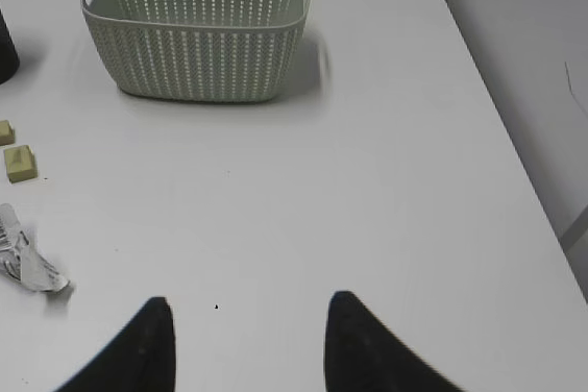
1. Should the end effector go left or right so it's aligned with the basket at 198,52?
That's left.
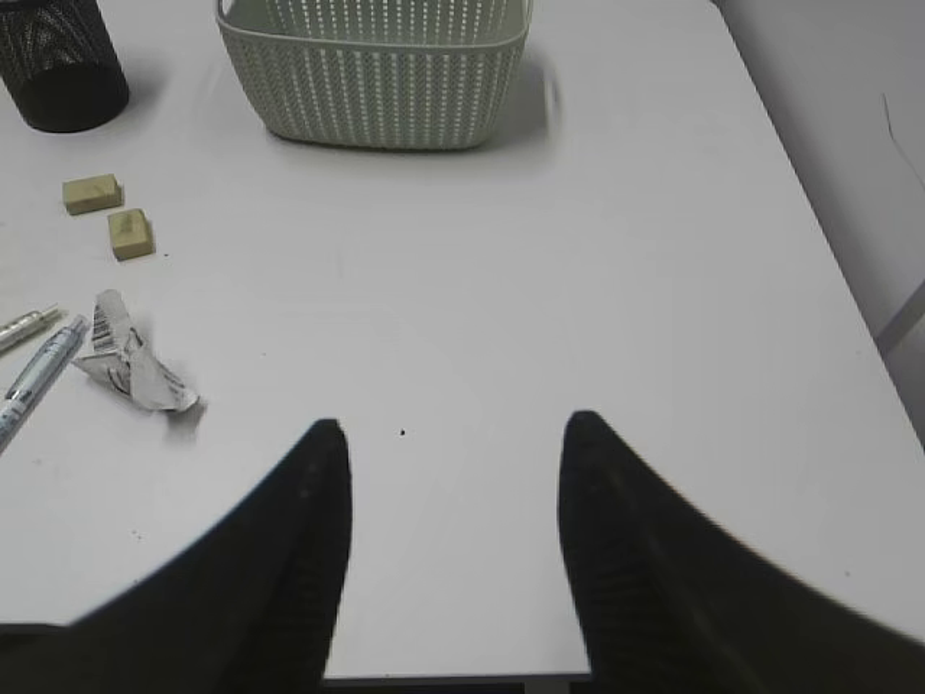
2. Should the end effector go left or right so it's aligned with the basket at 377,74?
That's left.
